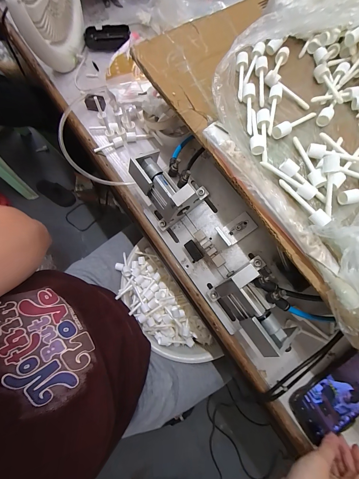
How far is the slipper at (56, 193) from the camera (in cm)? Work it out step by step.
Edge pixels: (37, 182), (74, 203)
Actual span across the view ~ 23.2 cm
Apparent span = sqrt((74 - 37)**2 + (203 - 182)**2) = 43 px
Focal length ~ 220 px
Distance from the camera = focal length * actual span / apparent span = 220 * 23.2 / 43 = 118.7 cm
